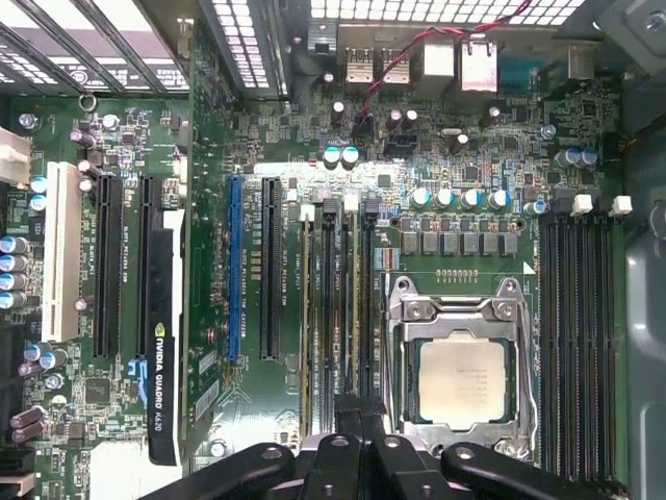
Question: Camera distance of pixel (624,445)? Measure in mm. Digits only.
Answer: 212

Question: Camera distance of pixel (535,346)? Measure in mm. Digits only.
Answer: 213

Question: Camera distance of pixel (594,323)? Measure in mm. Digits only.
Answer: 213

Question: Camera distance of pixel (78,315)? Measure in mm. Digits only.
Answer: 204

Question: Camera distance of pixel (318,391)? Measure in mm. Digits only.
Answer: 207

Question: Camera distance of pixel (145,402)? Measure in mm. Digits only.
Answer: 200

